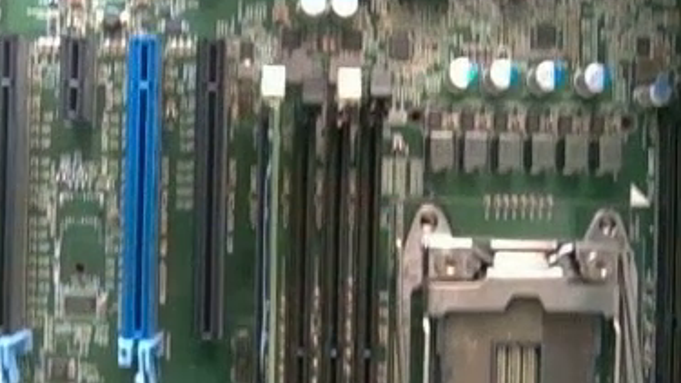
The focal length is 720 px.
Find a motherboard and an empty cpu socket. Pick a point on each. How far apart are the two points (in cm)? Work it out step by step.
Motherboard: pixel (73, 271), depth ~ 22.2 cm
Empty cpu socket: pixel (516, 371), depth ~ 22.1 cm
Offset in the image plane ~ 14.1 cm
Depth offset = 22.2 - 22.1 = 0.1 cm
Straight-line distance = sqrt(offset in the image plane**2 + depth offset**2) = sqrt(14.1**2 + 0.1**2) = 14.1 cm
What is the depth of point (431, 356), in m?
0.220
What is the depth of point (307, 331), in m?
0.220
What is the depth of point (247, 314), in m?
0.223
